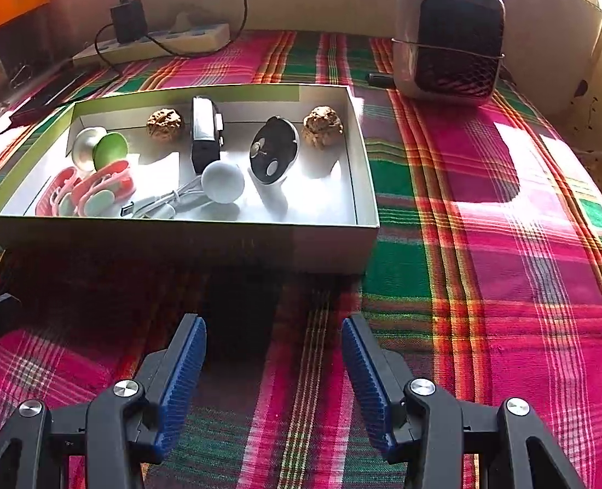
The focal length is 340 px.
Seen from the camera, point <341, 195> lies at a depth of 20 centimeters.
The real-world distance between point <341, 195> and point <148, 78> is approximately 30 centimeters.
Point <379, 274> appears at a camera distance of 17 centimeters.
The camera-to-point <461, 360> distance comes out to 14 centimeters.
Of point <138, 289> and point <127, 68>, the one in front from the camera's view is point <138, 289>.
